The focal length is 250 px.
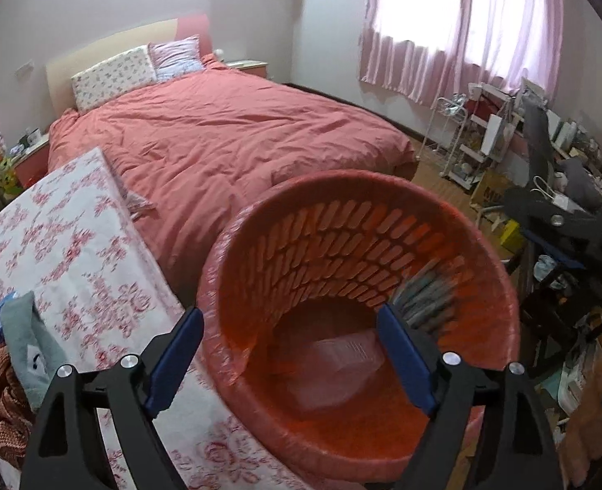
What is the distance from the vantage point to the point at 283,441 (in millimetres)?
109

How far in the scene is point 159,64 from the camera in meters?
1.407

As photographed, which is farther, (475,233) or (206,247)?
(206,247)

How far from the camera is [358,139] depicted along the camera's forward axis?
861 mm

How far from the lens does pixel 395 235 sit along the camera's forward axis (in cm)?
29.8

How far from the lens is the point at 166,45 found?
54.31 inches

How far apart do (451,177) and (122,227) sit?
6.512 ft

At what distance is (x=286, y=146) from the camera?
755 mm

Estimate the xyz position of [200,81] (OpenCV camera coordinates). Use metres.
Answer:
(-0.676, -1.116, 1.379)

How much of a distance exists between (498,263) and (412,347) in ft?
0.658

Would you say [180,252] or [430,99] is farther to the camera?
[430,99]

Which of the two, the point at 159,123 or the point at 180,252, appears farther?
the point at 159,123

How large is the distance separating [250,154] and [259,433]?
71.8 centimetres

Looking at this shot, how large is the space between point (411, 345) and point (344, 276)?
293 mm

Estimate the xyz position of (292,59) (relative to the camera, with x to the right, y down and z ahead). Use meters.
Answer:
(-0.075, -2.230, 2.488)

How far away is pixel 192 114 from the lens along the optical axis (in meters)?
0.997

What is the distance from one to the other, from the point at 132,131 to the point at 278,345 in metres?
1.126

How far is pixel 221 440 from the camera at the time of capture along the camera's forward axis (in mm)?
99

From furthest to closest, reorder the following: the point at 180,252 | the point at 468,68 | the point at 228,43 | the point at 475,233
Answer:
the point at 228,43
the point at 468,68
the point at 180,252
the point at 475,233

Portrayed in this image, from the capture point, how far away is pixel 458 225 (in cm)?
23.2

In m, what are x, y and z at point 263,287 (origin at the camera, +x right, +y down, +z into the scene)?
(-0.043, 0.048, 0.287)

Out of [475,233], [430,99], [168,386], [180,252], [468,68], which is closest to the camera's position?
[168,386]

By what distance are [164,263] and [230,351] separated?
437 millimetres
